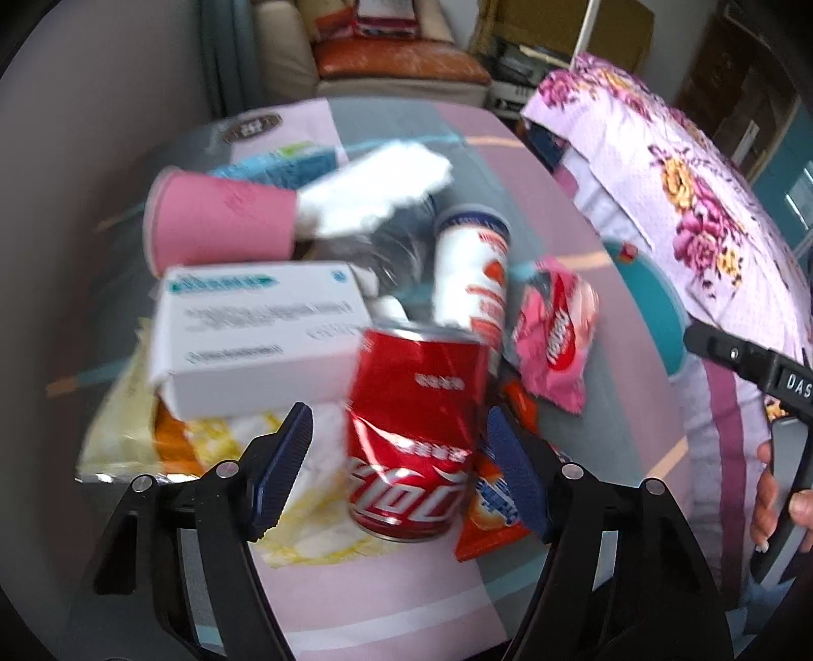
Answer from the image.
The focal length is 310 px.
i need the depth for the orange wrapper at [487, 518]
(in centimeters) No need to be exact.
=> Roughly 13 cm.
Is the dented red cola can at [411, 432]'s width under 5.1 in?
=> Yes.
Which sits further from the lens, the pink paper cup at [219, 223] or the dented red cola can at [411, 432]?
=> The pink paper cup.
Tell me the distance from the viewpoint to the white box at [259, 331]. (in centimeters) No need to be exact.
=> Around 13 cm.
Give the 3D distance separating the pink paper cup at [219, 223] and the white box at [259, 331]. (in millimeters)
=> Straight line: 66 mm.
